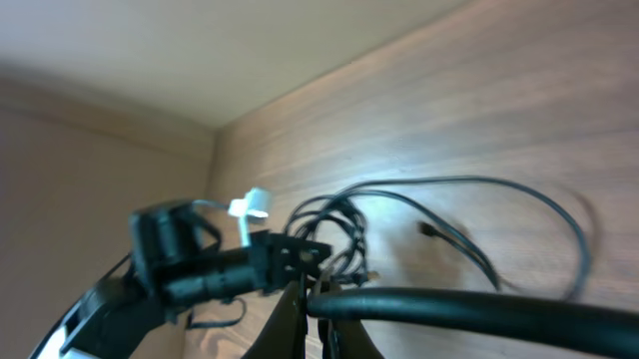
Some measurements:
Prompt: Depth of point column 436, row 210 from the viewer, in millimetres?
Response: 439 mm

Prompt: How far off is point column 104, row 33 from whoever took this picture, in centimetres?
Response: 61.2 cm

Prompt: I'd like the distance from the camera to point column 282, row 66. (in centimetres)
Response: 67.6 cm

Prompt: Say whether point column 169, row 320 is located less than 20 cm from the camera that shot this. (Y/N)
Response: N

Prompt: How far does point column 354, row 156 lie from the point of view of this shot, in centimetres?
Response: 57.6 cm

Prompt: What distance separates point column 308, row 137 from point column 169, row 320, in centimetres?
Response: 44.3 cm

